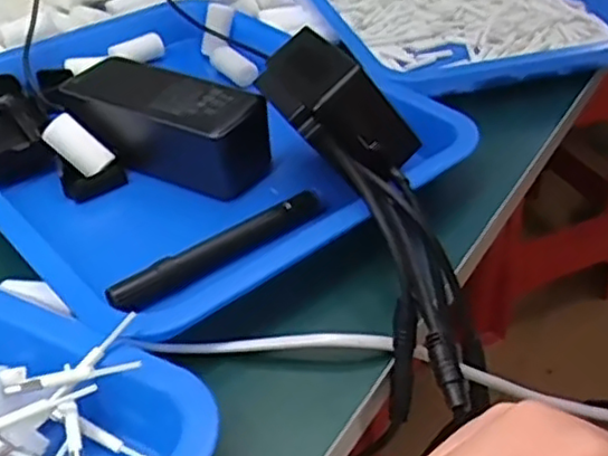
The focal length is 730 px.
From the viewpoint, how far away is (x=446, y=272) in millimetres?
361

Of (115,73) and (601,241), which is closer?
(115,73)

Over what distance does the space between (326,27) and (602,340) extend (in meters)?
1.009

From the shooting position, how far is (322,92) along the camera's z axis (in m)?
0.384

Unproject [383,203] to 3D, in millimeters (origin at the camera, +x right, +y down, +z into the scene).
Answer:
(40, -12, 360)

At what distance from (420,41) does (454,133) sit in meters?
0.176

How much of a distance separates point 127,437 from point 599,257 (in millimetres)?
1295

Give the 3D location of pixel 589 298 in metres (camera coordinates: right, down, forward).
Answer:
(0.564, 0.140, 1.418)

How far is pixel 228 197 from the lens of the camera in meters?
0.443

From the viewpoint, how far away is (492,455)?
0.540ft

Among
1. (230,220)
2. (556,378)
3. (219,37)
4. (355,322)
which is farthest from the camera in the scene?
(556,378)

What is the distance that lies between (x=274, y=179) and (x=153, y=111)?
84 mm

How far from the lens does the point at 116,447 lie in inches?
12.03

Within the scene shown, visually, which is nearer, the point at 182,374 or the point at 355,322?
the point at 182,374

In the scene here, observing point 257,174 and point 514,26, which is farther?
point 514,26

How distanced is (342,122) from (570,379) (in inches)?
42.37

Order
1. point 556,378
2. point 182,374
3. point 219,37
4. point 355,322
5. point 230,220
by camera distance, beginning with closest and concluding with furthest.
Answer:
point 182,374
point 355,322
point 230,220
point 219,37
point 556,378

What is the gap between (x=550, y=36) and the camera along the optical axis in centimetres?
57.6

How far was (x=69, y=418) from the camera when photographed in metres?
0.299

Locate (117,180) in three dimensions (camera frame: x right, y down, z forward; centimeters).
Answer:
(-11.5, -3.0, 45.8)

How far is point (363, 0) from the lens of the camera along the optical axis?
25.35 inches

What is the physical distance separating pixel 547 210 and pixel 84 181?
1.384 m

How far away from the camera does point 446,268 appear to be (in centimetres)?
36.2
